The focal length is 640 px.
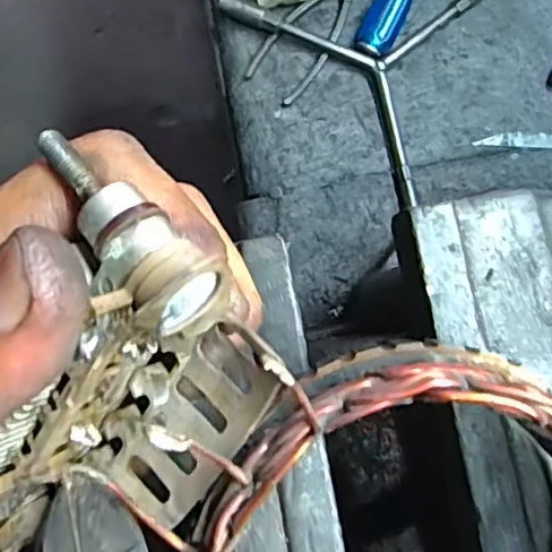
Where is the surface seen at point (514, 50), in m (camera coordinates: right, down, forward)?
(0.193, -0.183, 0.487)

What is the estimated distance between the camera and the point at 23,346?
109mm

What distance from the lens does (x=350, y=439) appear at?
32.6cm

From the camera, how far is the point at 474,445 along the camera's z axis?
0.21 metres

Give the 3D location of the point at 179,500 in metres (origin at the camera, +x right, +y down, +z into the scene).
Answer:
(-0.022, 0.051, 0.165)

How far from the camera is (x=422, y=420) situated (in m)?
0.33

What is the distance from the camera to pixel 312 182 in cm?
48.0

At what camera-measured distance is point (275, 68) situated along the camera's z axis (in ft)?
1.59

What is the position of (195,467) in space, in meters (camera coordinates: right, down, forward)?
(-0.019, 0.044, 0.164)

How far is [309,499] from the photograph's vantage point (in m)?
0.20

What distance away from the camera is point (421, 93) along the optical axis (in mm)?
482

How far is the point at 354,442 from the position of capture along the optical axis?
32.6 cm
